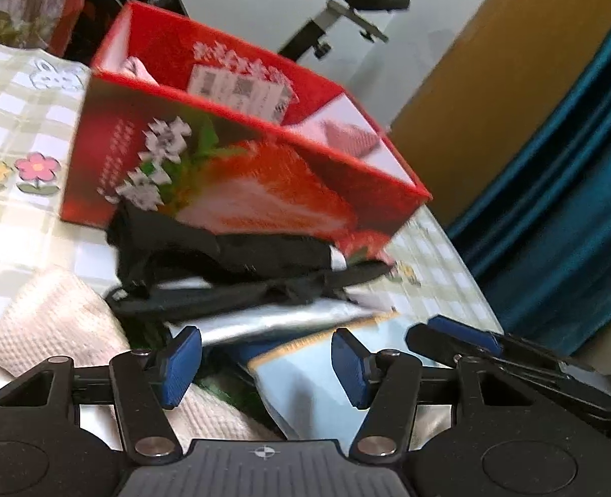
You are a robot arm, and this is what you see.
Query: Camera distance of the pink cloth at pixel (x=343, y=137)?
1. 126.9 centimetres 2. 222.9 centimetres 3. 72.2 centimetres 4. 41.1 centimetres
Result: 4. 41.1 centimetres
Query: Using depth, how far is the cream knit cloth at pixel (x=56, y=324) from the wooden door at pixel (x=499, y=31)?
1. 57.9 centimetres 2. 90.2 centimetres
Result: 2. 90.2 centimetres
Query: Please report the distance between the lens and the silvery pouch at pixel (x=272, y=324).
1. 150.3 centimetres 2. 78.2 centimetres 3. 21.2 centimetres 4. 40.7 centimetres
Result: 3. 21.2 centimetres
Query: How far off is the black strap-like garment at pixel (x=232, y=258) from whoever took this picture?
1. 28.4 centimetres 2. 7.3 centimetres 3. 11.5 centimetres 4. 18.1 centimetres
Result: 1. 28.4 centimetres
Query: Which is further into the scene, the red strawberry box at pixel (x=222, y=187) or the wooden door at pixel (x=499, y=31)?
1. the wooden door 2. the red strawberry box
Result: 1. the wooden door
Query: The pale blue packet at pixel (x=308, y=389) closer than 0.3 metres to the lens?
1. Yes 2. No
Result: 1. Yes
